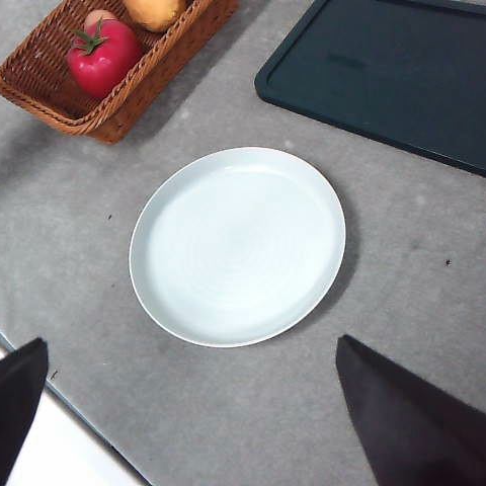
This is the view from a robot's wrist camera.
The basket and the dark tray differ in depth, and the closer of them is the dark tray.
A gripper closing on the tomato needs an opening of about 0.078 m.
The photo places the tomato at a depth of 0.463 m.
